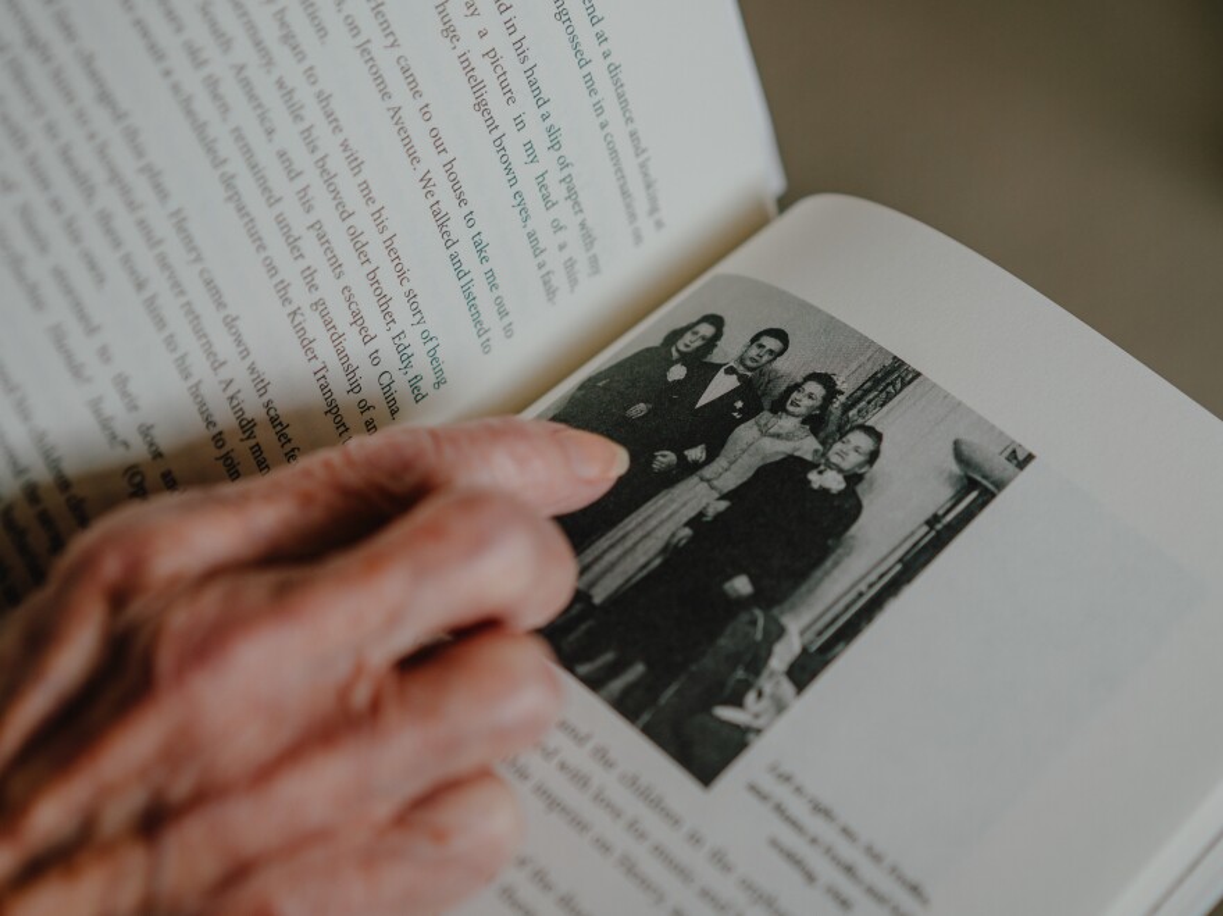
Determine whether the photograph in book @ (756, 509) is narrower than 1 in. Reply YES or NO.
NO
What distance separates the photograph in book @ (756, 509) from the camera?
11.7 in
